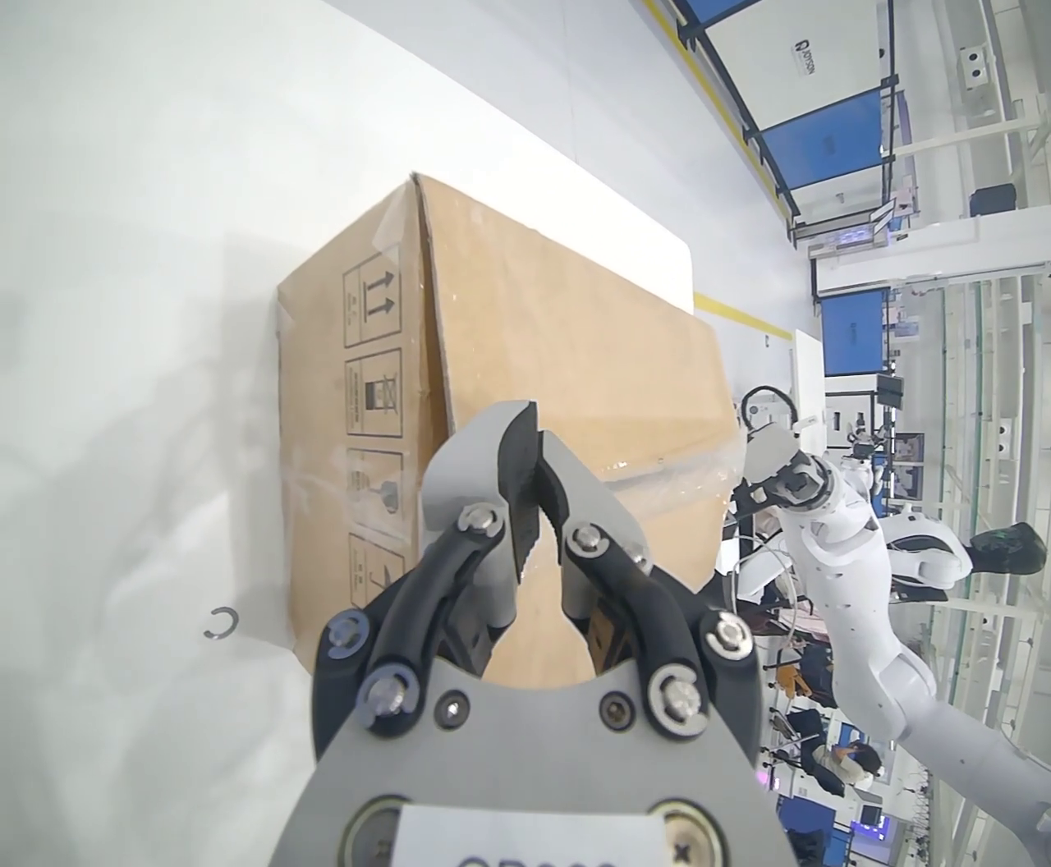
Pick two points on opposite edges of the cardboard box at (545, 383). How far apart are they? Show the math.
Physical size ≈ 33.6 cm
Edge pixels: (281, 439), (717, 348)
Size in pixels = √((717 − 281)² + (439 − 348)²) = 445 px
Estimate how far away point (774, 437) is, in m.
0.39
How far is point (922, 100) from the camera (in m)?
3.36
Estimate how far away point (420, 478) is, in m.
0.14
